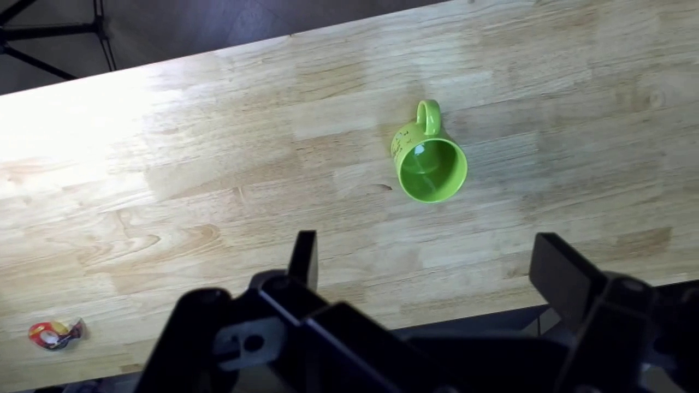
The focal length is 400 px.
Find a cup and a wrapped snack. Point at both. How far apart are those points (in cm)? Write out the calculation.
Cup: pixel (432, 169), depth ≈ 57.8 cm
Wrapped snack: pixel (52, 334), depth ≈ 69.3 cm
Difference in the image plane ≈ 69.1 cm
Depth difference = 69.3 − 57.8 = 11.5 cm
Distance = √(difference in the image plane² + depth difference²) = √(69.1² + 11.5²) = 70.1 cm
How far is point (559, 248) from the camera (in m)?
0.141
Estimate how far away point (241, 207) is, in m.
0.614
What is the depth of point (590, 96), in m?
0.553
